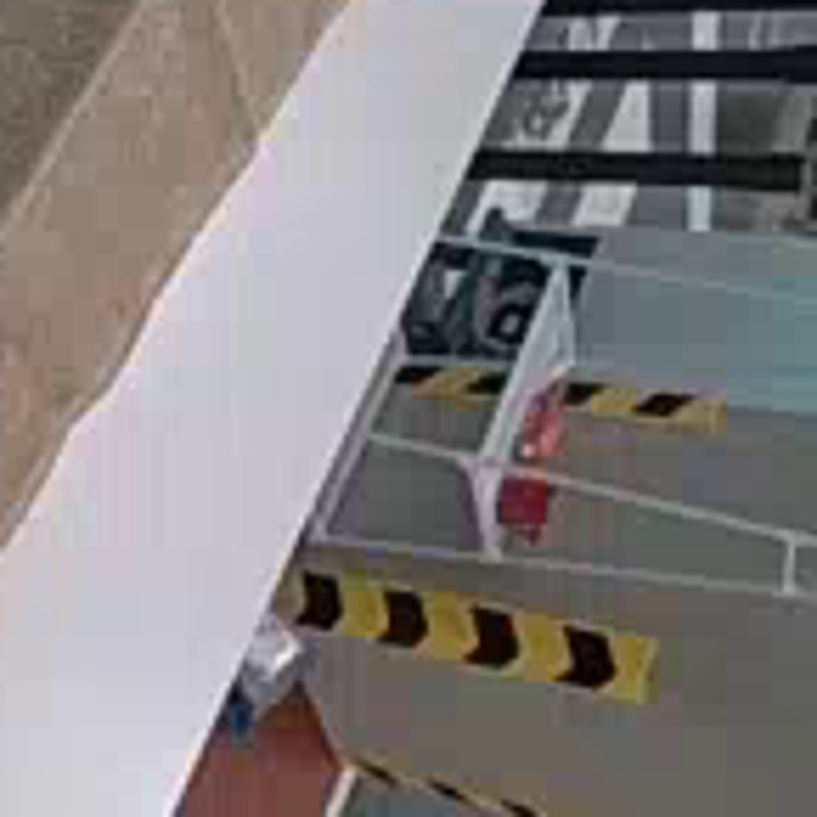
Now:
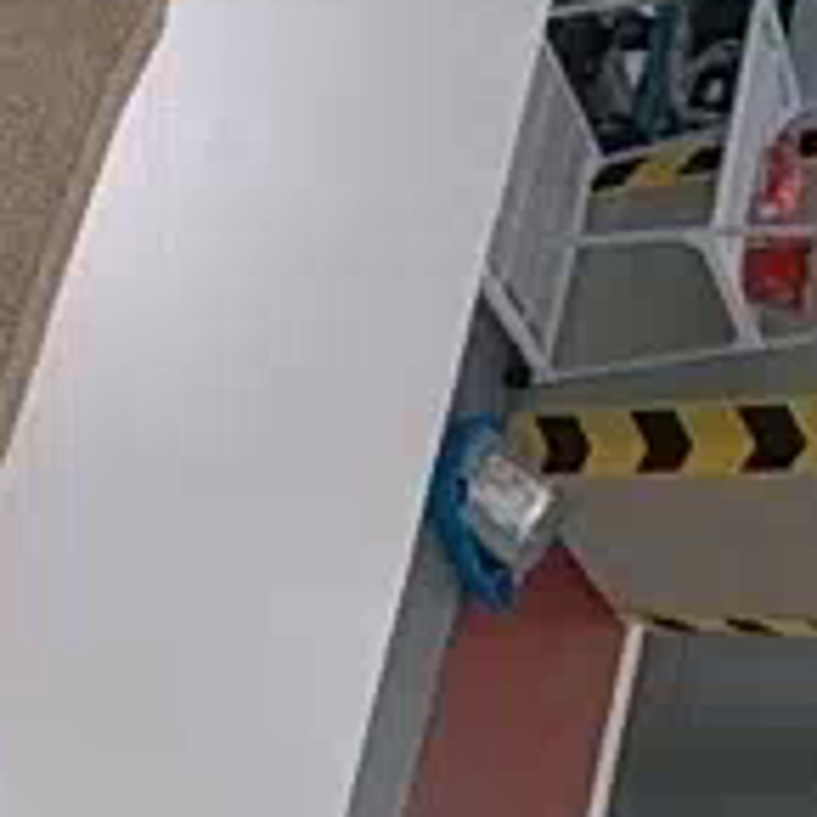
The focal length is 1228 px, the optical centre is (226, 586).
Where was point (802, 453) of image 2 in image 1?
[516, 657]
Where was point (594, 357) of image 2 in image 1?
[362, 532]
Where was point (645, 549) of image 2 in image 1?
[372, 707]
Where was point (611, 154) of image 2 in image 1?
[415, 356]
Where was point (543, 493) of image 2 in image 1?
[294, 642]
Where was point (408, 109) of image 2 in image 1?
[256, 469]
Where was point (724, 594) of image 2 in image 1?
[431, 760]
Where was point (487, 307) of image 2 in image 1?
hidden
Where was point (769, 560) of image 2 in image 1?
[472, 739]
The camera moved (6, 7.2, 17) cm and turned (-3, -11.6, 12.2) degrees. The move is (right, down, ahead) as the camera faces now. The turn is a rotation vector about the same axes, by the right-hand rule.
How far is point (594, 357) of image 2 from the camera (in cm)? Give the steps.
In image 1: (362, 532)
Lens distortion: small
Without the rotation = (362, 532) rotated by (3, 11.6, -12.2) degrees = (600, 408)
Disparity in y = 408 − 357 = 51 px
Pixels from centre = 408 − 586 = -178 px
Depth = (focal length × move down − pixels from centre × move ahead) / disparity = (1228 × 7.2 − (-178) × 17) / 51 = (8841.6 − (-3026)) / 51 = 11867.6 / 51 = 232.7 cm
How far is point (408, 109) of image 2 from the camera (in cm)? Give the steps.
In image 1: (256, 469)
Lens distortion: small
Without the rotation = (256, 469) rotated by (3, 11.6, -12.2) degrees = (475, 370)
Disparity in y = 370 − 109 = 261 px
Pixels from centre = 370 − 586 = -216 px
Depth = (focal length × move down − pixels from centre × move ahead) / disparity = (1228 × 7.2 − (-216) × 17) / 261 = (8841.6 − (-3672)) / 261 = 12513.6 / 261 = 47.9 cm
